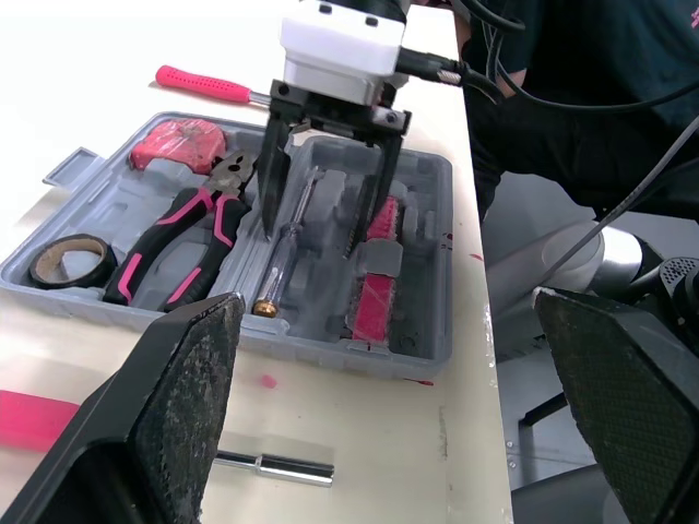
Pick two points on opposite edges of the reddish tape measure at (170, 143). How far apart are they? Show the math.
Actual size ≈ 6.3 cm
Endpoints: (140, 141), (226, 149)
Size in pixels = √((226 - 140)² + (149 - 141)²) = 86 px
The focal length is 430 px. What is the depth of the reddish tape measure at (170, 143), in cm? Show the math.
Depth = focal length × actual size / size in pixels = 430 × 6.3 / 86 = 31.5 cm
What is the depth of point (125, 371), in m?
0.062
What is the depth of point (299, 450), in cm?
19.1
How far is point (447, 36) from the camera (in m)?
0.590
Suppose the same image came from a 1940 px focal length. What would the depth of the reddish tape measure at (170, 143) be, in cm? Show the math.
Depth = focal length × actual size / size in pixels = 1940 × 6.3 / 86 = 142.1 cm
